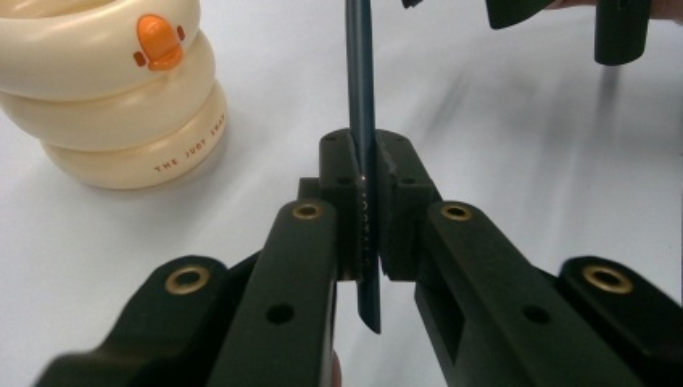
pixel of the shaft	(360, 79)
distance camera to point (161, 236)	187 mm
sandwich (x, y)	no sandwich visible
